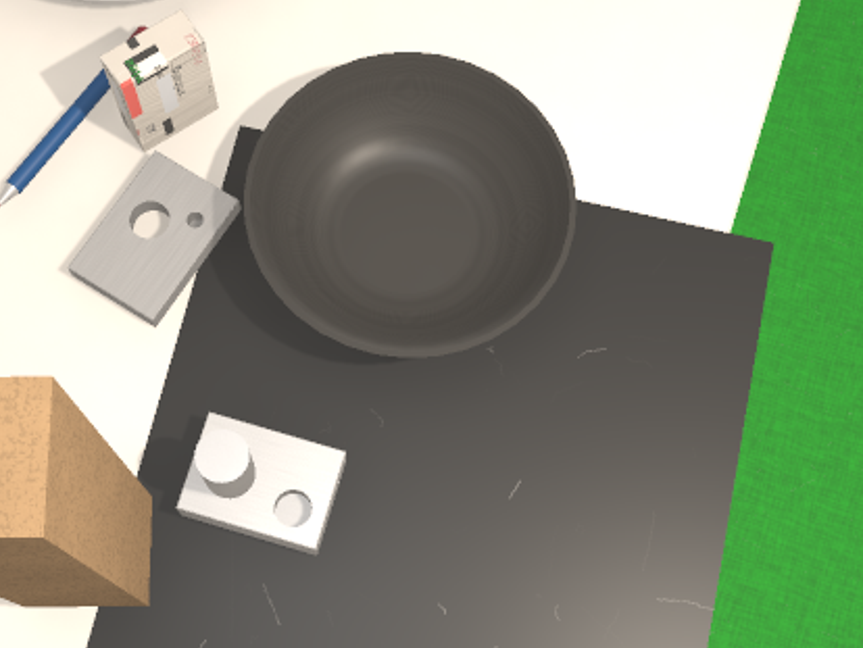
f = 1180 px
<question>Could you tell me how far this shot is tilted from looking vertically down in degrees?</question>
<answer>20 deg</answer>
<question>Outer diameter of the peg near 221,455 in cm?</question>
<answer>2.4 centimeters</answer>
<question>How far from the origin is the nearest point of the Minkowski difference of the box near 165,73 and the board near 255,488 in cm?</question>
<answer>14.6 centimeters</answer>
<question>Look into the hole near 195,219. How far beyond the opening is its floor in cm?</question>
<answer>0.8 centimeters</answer>
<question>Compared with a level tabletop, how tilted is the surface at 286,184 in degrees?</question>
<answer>49 deg</answer>
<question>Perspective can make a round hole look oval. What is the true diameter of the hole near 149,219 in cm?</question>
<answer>2.0 centimeters</answer>
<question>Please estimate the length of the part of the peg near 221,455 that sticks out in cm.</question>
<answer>3.4 centimeters</answer>
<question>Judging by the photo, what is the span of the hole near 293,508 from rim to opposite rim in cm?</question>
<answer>1.7 centimeters</answer>
